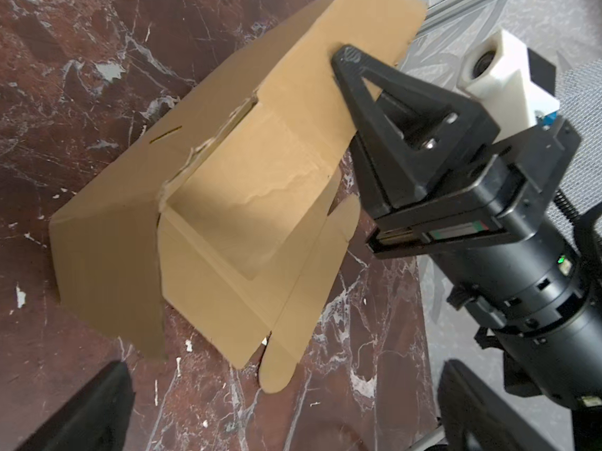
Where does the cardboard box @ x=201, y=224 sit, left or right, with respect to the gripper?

For the cardboard box @ x=201, y=224, it's left.

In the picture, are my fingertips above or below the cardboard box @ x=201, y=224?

The fingertips appear below the cardboard box @ x=201, y=224 in the picture.

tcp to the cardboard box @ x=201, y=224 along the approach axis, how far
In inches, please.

Around 2.2 inches to go.

